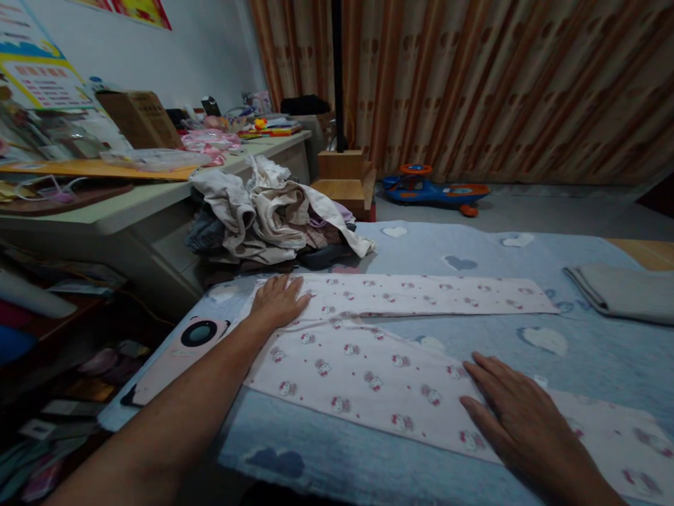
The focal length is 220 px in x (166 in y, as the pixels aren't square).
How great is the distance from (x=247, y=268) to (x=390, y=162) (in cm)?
186.0

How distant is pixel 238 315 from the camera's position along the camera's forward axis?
42.9 cm

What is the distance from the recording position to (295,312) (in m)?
0.416

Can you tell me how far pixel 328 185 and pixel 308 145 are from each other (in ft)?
1.826

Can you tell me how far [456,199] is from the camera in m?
1.710

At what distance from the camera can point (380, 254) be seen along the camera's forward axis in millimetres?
585

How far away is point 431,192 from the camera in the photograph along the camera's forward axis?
180.9cm

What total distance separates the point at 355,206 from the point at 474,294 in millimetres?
525

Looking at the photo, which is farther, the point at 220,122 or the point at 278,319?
the point at 220,122

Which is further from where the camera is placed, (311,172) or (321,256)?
(311,172)

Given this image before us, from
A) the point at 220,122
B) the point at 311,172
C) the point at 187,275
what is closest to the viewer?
the point at 187,275

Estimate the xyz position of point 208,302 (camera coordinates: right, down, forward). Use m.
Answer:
(-0.278, 0.141, 0.464)

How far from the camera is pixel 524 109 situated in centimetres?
141.5

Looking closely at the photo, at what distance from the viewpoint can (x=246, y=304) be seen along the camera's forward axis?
45.5 centimetres

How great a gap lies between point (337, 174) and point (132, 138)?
668 mm

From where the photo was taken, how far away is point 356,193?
0.829m

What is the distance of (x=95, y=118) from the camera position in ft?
2.077

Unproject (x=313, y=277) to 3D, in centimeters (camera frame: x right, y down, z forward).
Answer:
(-5.7, 7.7, 51.3)

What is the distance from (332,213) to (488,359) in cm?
43.3

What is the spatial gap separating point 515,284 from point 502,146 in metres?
1.862

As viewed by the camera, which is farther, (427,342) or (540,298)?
(540,298)

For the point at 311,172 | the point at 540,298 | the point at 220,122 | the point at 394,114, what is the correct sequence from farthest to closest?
the point at 394,114 > the point at 311,172 > the point at 220,122 > the point at 540,298

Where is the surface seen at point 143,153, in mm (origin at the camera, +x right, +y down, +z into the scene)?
(-432, -295, 463)
